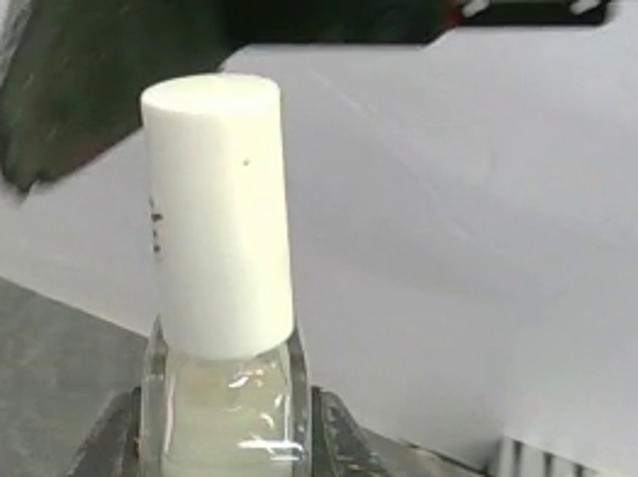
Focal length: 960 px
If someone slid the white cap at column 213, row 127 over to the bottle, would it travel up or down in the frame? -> Down.
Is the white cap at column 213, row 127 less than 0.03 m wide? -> Yes.
